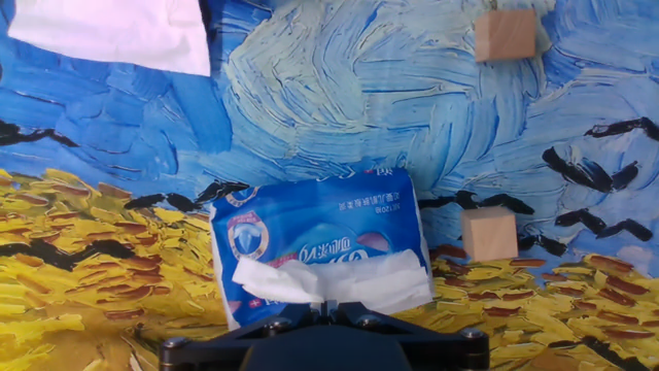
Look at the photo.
From the viewpoint of this shot, is the smooth white square sheet at (113, 30) under 0.8 m away? Return a boolean. -> True
How far does the small blue tissue pack at (320, 232) lie from the point of view of this shot? -> Its depth is about 0.299 m.
How far is the small blue tissue pack at (320, 232) located from the smooth white square sheet at (113, 30)? -> Somewhere around 0.199 m.
I want to know how far the spot at pixel (134, 224) is from the camera. -> Around 0.346 m.
Say the depth of the spot at pixel (38, 106). -> Roughly 0.333 m from the viewpoint.
